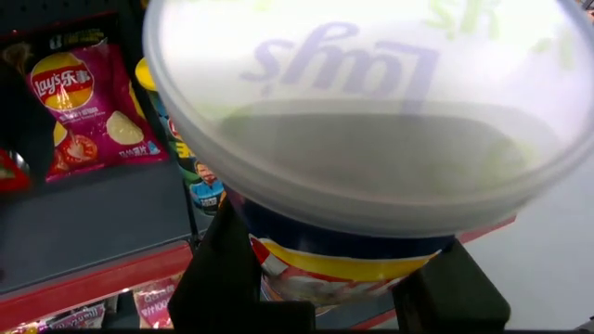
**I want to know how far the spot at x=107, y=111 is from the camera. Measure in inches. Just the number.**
16.4

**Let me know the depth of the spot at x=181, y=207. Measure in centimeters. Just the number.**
41.5

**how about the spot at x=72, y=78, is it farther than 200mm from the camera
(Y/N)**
Y.

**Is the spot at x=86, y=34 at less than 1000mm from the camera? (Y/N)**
Y.

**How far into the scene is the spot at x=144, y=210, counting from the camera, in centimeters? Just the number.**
40.9

